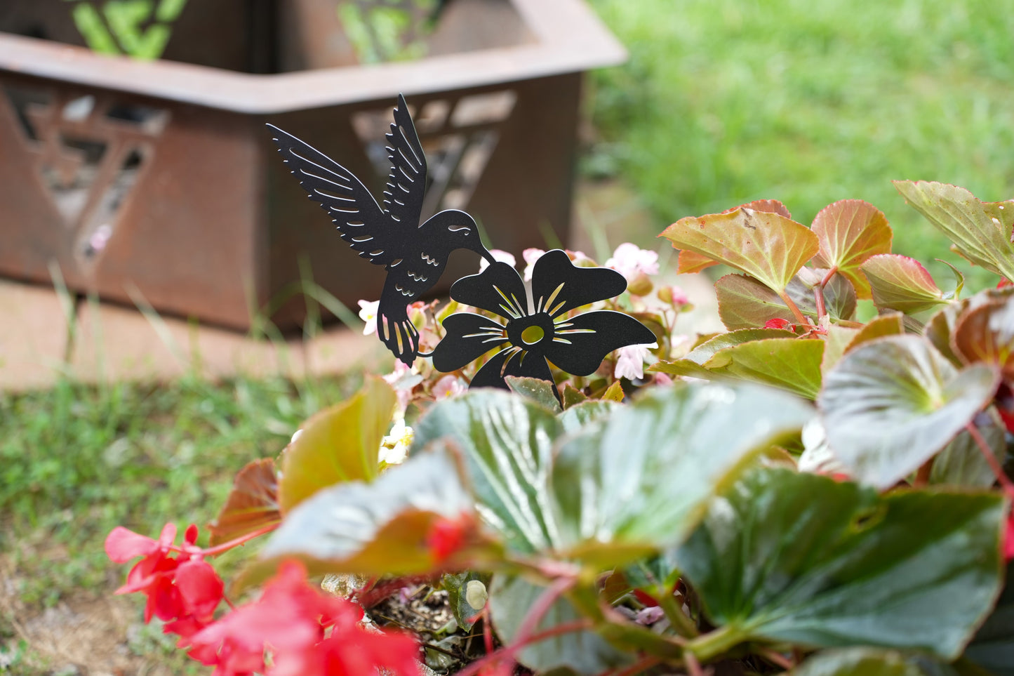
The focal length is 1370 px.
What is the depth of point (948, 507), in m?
0.502
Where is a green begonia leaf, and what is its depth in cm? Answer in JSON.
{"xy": [606, 464], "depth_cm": 49.5}
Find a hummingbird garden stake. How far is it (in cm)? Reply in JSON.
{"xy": [487, 289], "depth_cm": 68.9}
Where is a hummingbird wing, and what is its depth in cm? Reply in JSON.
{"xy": [343, 200], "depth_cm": 67.4}
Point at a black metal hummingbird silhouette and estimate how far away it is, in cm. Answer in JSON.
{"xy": [387, 222], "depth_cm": 67.2}
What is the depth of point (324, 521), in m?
0.474
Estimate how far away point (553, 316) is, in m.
0.701
